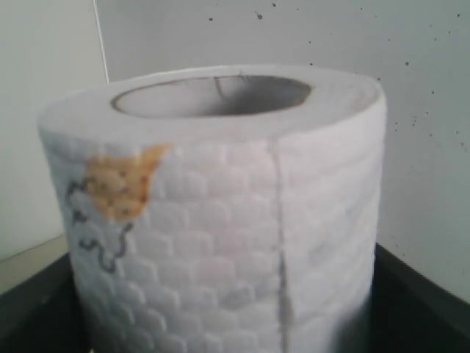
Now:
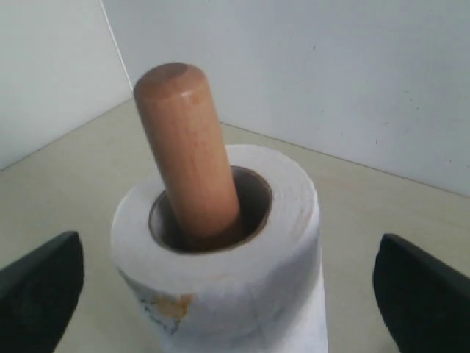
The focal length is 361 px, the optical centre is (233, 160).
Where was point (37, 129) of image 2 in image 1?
[20, 232]
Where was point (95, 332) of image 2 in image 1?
out of view
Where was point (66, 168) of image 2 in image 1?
hidden
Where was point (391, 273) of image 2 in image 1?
on the gripper
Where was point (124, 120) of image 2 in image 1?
hidden
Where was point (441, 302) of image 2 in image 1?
on the gripper
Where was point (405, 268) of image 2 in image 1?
on the gripper
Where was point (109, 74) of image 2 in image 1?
hidden
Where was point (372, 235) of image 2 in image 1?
out of view
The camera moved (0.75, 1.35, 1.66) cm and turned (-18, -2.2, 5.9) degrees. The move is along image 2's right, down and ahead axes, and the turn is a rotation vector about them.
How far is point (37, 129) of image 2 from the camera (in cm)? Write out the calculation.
Same point in image 1: (20, 232)
Lens distortion: small
Without the rotation = (20, 232) rotated by (18, 2.2, -5.9) degrees = (45, 137)
Shift in x = 45 - 37 = 8 px, too small to triangulate
Depth by eye: about 74.3 cm
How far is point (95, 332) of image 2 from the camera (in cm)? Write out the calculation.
Same point in image 1: out of view, so can't triangulate
Depth by eye: about 39.5 cm
